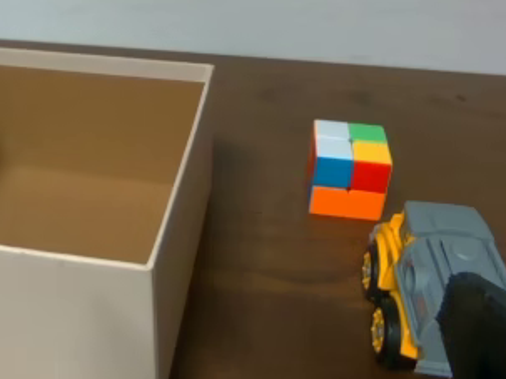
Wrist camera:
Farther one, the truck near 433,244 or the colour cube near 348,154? The colour cube.
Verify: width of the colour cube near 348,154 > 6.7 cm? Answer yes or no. no
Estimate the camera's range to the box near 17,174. About 42.1 cm from the camera.
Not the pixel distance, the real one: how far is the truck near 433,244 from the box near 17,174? I get 29.7 cm.
